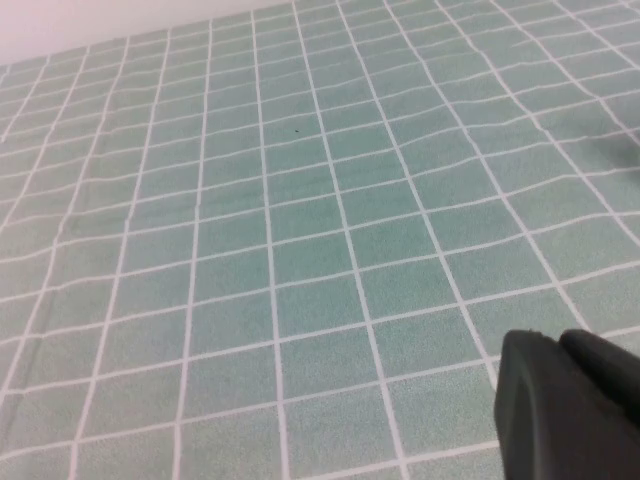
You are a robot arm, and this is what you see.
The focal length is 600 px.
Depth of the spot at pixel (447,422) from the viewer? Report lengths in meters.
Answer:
0.260 meters.
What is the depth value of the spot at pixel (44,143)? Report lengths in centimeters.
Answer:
54.5 centimeters.
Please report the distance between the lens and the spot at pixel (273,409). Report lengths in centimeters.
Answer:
28.3 centimeters.
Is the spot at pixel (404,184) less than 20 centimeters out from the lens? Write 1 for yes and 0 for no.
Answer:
0
